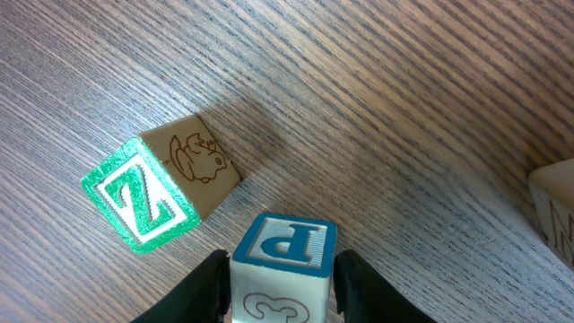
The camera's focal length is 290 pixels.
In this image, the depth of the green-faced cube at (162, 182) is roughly 7.8 centimetres.
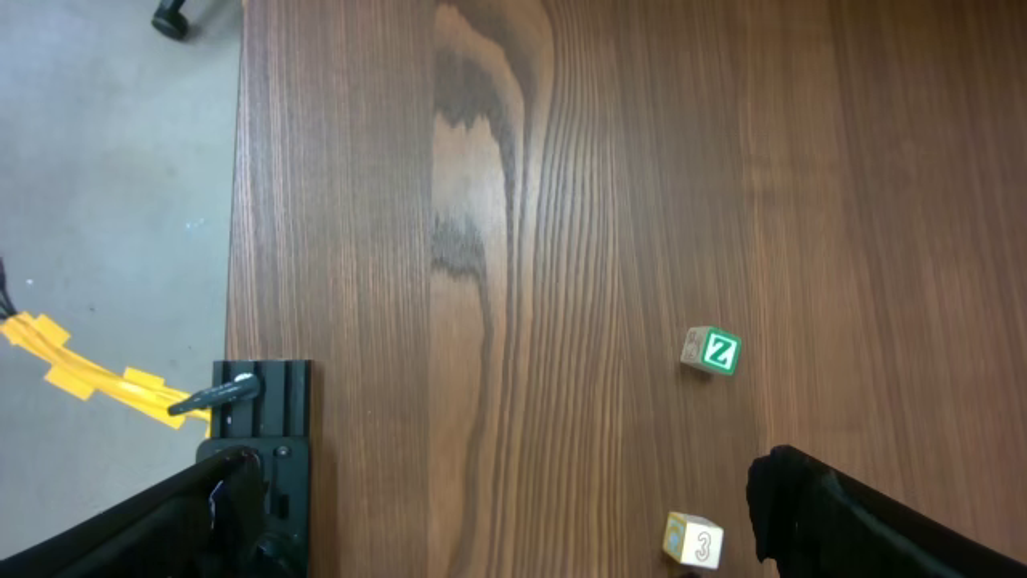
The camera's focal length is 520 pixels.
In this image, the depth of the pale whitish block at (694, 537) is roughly 37.7 centimetres.
